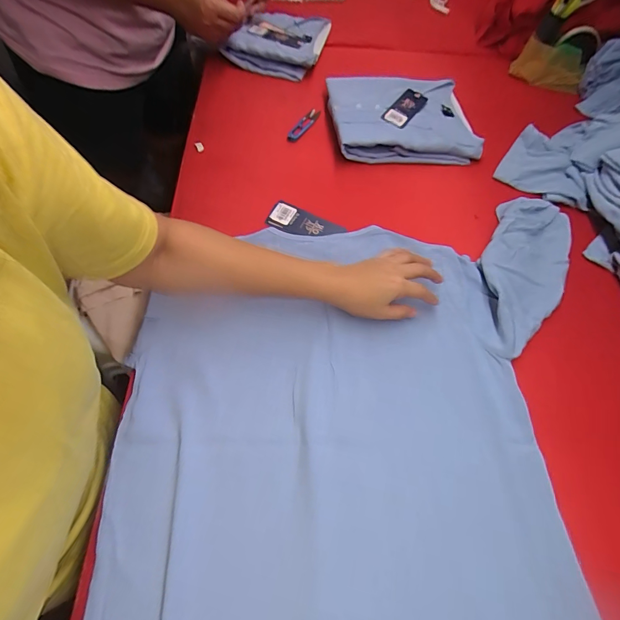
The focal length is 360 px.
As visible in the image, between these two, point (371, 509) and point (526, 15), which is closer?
point (371, 509)

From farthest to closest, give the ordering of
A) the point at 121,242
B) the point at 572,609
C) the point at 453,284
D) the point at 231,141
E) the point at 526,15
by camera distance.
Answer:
the point at 526,15, the point at 231,141, the point at 453,284, the point at 572,609, the point at 121,242

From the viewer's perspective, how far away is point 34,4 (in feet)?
1.95

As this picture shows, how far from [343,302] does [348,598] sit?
30.3 cm

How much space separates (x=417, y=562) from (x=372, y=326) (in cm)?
25.7

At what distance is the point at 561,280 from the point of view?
1.699 ft

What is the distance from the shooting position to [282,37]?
761mm

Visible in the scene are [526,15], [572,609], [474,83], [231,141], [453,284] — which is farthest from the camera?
[474,83]

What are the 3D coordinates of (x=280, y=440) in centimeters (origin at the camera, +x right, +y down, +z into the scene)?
(-3.3, 14.8, 40.4)

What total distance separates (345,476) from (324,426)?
0.06m

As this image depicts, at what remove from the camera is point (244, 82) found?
683 mm

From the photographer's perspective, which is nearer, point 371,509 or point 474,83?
point 371,509

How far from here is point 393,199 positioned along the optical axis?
2.012 feet

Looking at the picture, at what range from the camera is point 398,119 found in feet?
2.08

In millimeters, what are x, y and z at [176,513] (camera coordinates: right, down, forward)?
(-141, 215, 378)

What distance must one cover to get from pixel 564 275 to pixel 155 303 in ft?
1.90

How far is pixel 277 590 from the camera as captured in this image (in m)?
0.36

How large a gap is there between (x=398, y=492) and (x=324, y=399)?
0.13 m

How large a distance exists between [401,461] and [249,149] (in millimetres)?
553

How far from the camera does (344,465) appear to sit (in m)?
0.40

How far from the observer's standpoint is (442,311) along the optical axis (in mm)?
489

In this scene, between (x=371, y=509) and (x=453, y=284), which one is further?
(x=453, y=284)

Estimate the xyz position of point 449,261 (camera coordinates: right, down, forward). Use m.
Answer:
(0.205, -0.072, 0.526)
